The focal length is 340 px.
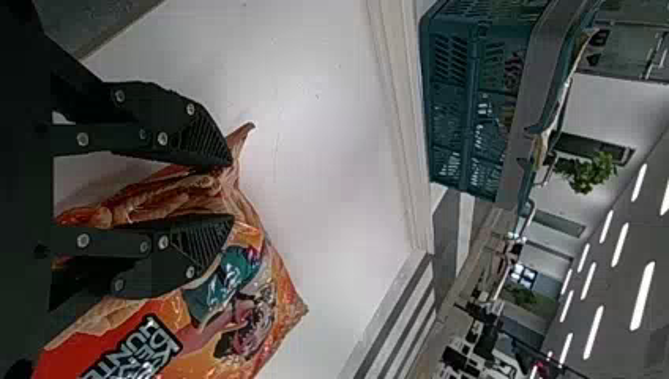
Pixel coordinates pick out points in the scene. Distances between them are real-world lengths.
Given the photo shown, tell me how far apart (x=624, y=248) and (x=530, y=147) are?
9412 mm

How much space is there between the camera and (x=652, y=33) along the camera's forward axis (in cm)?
771.3

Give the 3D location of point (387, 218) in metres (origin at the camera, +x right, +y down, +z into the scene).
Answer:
(0.074, 0.048, 0.536)

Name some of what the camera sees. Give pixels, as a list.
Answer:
- orange bag [261, 315]

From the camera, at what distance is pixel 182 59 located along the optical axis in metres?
0.201

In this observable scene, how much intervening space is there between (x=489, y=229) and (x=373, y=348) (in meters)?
4.280

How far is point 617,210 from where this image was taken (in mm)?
9191

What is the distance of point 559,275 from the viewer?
1140.9 cm

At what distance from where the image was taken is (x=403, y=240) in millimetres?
635

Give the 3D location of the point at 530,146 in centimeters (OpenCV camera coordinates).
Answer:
(24.3, -5.3, 43.4)

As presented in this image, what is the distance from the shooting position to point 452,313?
243.93 inches

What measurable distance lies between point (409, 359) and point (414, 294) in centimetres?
191.7

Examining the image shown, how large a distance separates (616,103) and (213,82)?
11.323 m

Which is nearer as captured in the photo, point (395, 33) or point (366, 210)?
point (395, 33)

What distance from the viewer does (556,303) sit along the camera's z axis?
11.310m

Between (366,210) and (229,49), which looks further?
(366,210)

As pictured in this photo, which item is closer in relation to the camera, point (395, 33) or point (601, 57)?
point (395, 33)

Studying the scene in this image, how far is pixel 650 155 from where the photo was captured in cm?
872.9
